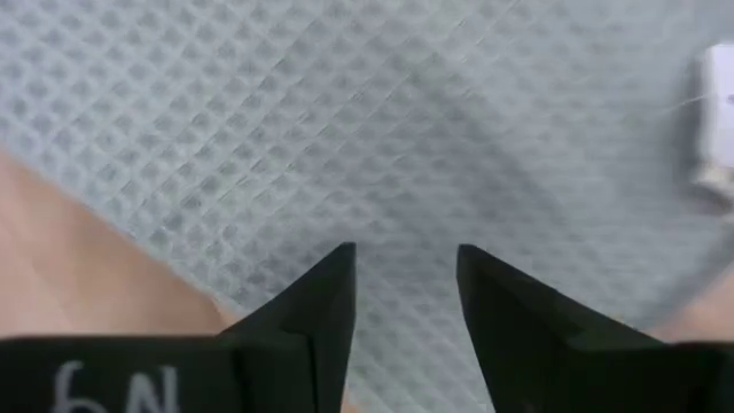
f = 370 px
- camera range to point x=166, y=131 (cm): 11.1
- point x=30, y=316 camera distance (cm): 12.2
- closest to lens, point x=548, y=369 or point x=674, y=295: point x=548, y=369
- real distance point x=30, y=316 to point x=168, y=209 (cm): 6.1
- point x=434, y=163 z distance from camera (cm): 11.3
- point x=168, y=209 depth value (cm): 11.6
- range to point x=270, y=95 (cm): 11.0
